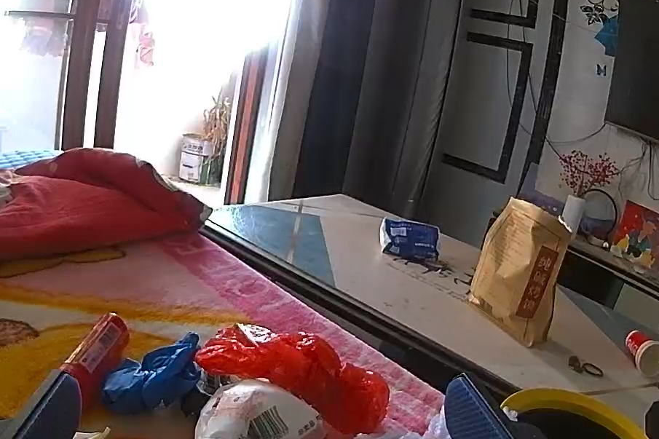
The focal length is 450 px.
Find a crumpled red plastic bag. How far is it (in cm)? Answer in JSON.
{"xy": [305, 365], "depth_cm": 28.5}
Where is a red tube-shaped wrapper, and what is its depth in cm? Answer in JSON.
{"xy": [101, 351], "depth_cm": 31.0}
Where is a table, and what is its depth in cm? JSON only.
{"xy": [414, 278], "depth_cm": 98.9}
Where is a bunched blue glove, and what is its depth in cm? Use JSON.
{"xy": [152, 376], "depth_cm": 28.8}
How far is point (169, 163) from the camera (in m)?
3.09
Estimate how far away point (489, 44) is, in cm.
209.3
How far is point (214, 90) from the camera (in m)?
2.77
